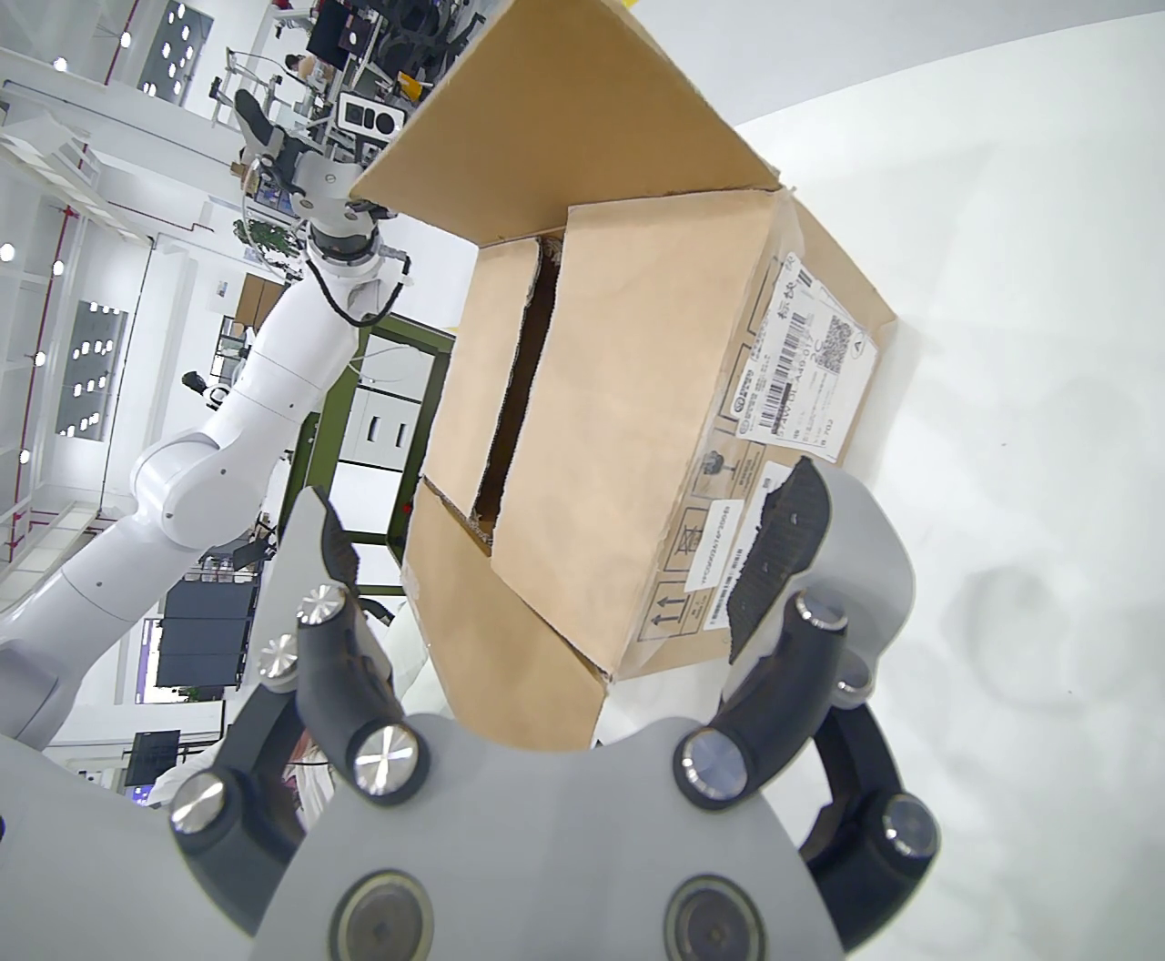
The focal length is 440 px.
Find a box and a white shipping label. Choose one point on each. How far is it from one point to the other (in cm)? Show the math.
Box: at (665, 331), depth ≈ 20.0 cm
White shipping label: at (811, 361), depth ≈ 21.5 cm
Offset across the image ≈ 7.9 cm
Depth offset = 21.5 - 20.0 = 1.5 cm
Total distance = √(offset across the image² + depth offset²) = √(7.9² + 1.5²) = 8.0 cm
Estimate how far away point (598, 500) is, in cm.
22.4
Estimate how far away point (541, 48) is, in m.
0.14
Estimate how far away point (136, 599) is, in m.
0.43
